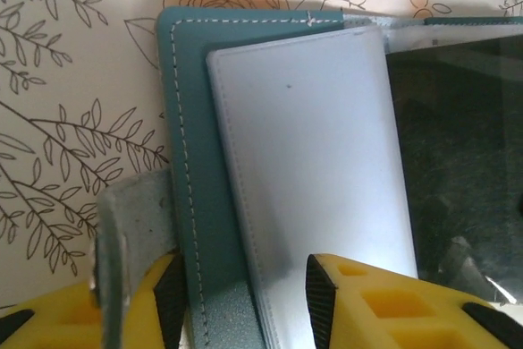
left or right the grey strap at pixel (130,240):
Left.
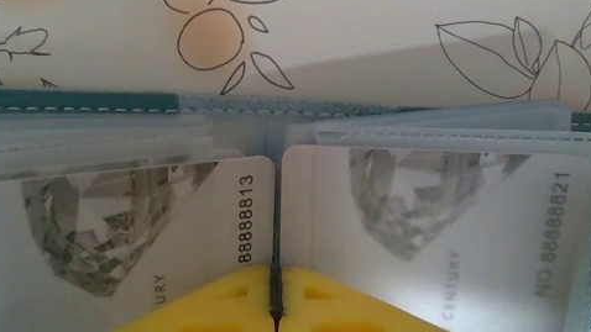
left or right the teal card holder at pixel (15,100):
Left.
